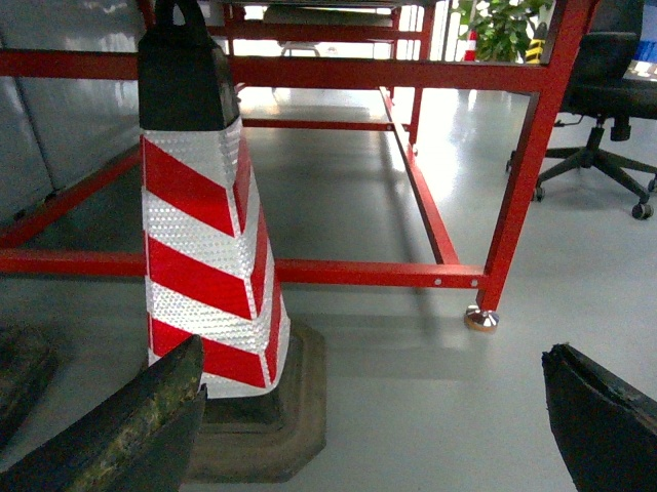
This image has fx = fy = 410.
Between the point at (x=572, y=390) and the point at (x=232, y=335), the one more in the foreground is the point at (x=572, y=390).
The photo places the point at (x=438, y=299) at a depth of 102 centimetres.
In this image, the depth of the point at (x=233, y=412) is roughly 65 centimetres.
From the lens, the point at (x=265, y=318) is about 62 centimetres away.
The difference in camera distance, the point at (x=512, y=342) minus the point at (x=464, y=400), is 13 centimetres.
